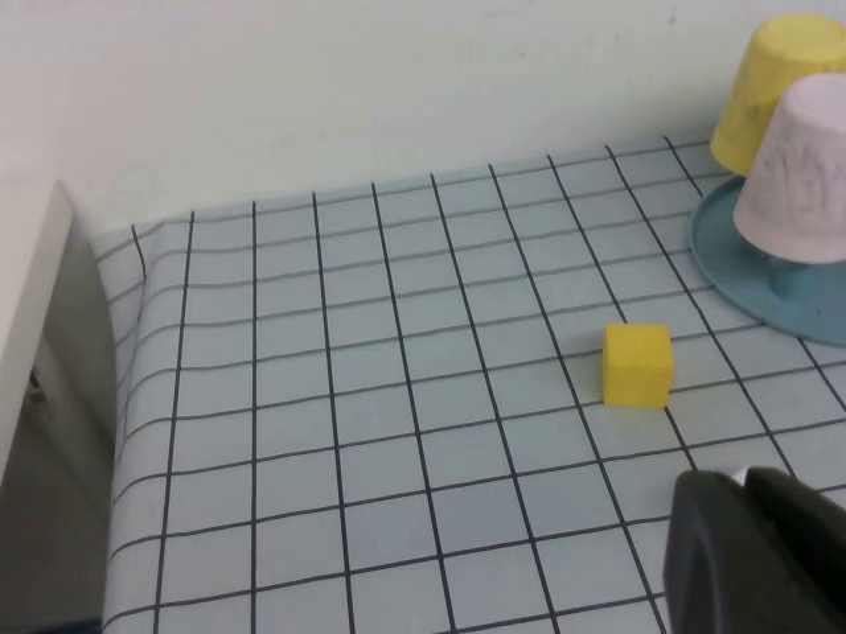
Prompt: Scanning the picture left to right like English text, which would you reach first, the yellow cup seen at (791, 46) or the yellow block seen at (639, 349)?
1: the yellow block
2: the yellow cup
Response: 1

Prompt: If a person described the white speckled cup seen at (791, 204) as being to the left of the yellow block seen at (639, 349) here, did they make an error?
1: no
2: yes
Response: 2

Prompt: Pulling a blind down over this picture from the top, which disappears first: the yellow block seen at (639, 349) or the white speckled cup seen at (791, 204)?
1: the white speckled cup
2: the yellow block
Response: 1

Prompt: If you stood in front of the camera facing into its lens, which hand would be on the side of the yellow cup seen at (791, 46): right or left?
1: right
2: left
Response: 2

